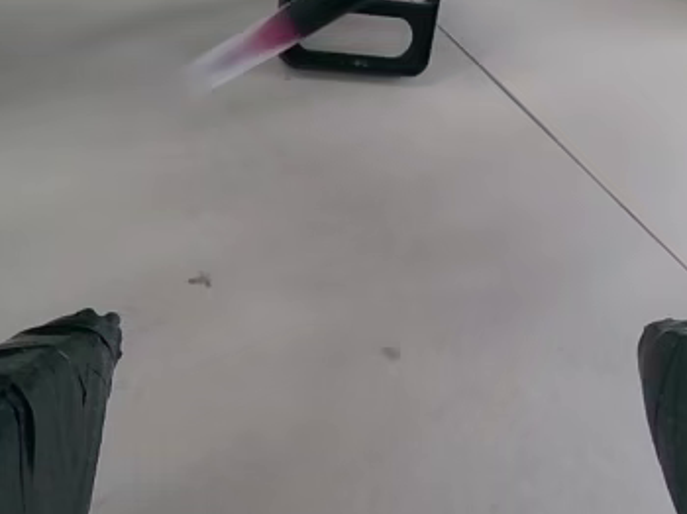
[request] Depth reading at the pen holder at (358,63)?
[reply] Roughly 34.8 cm
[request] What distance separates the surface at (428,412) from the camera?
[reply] Roughly 24.1 cm
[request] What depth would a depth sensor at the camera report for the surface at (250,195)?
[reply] Roughly 28.7 cm
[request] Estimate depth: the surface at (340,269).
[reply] Roughly 27.2 cm
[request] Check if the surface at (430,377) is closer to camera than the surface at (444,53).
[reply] Yes
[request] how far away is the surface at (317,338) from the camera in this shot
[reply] Roughly 25.0 cm
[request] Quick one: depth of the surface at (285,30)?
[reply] Roughly 27.4 cm
